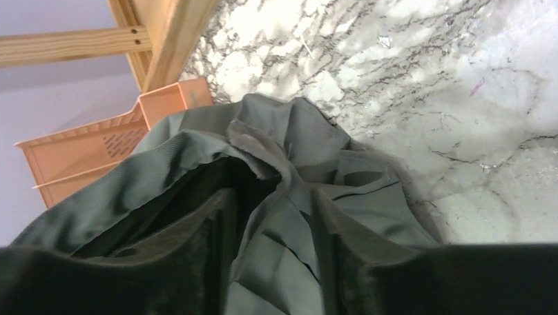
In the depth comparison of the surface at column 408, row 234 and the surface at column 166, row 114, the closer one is the surface at column 408, row 234.
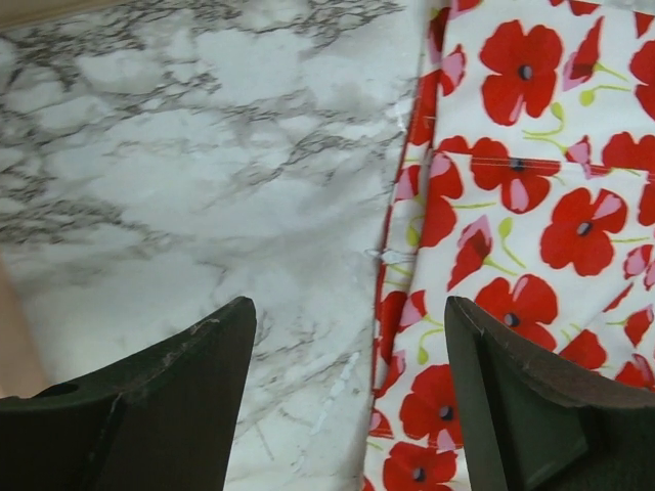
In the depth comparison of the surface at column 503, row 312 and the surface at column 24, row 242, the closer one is the surface at column 24, row 242.
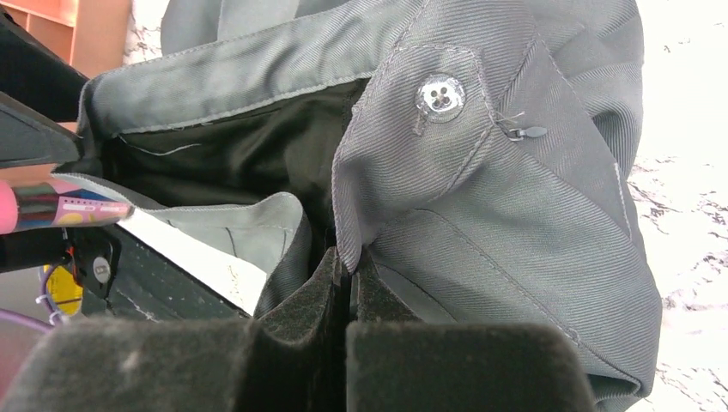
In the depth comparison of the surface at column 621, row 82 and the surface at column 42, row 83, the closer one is the surface at column 621, row 82.
